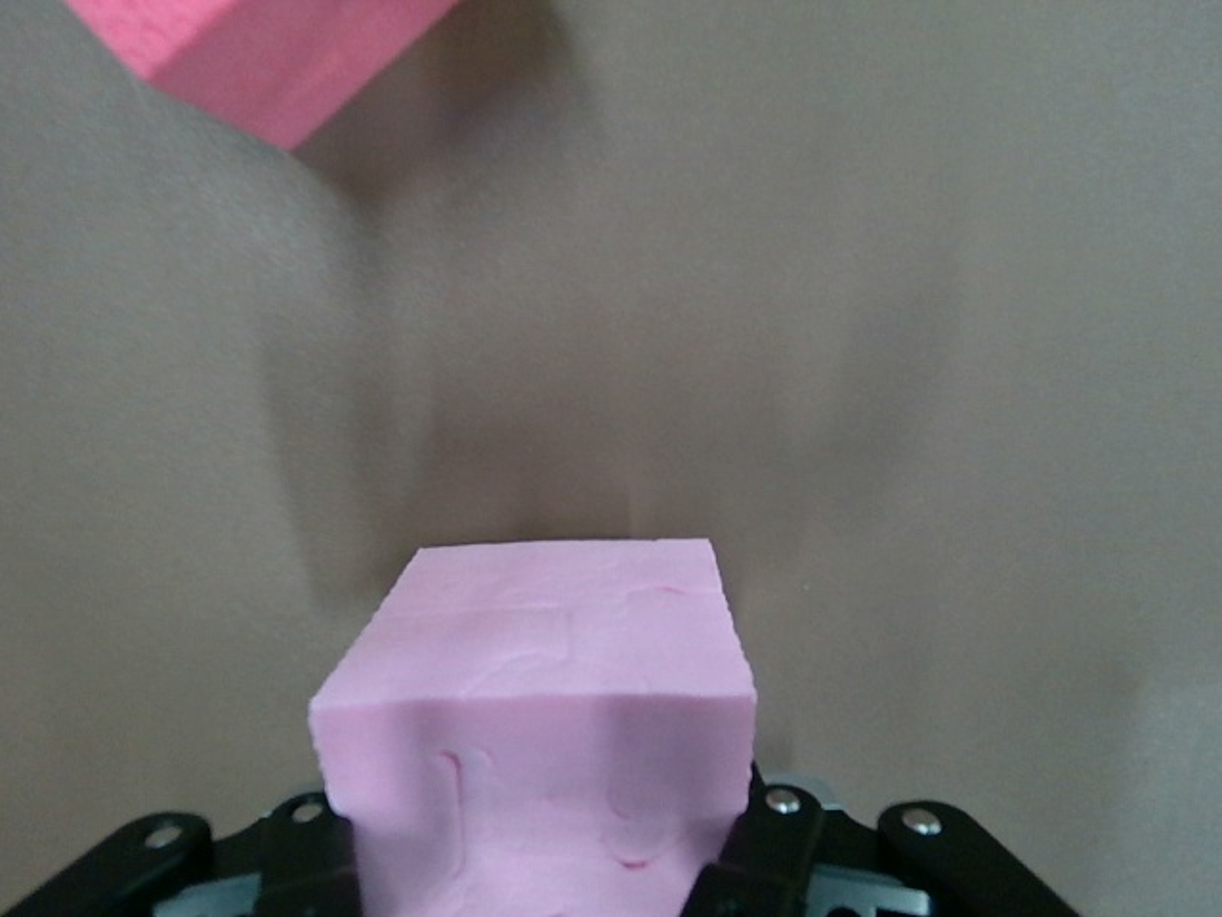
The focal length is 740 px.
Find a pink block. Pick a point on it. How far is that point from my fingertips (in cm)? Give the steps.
Where the fingertips would meet: at (567, 730), depth ≈ 16.4 cm
Pink block: at (531, 726), depth ≈ 10.0 cm
Ahead = object depth − fingertip depth = 10.0 − 16.4 = -6.4 cm
Right of the fingertips ≈ -0.1 cm
Down from the fingertips ≈ -2.4 cm
Distance = √(ahead² + right² + down²) = √((-6.4)² + (-0.1)² + (-2.4)²) = 6.8 cm
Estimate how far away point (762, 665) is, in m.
0.18
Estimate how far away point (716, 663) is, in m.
0.11
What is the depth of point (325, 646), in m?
0.16
